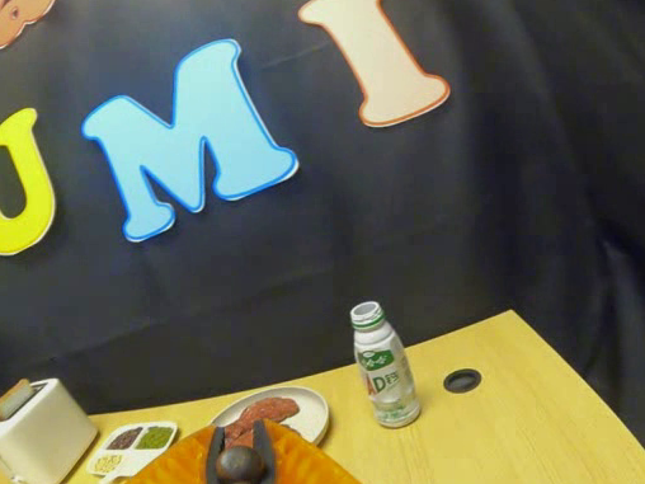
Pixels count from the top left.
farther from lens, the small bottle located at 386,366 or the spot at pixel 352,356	The spot at pixel 352,356.
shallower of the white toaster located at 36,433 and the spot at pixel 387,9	The white toaster located at 36,433.
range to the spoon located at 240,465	9.8 centimeters.
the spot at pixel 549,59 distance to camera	59.6 centimeters.
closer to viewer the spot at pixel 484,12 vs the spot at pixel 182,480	The spot at pixel 182,480.
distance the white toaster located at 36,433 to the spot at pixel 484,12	115.1 centimeters.
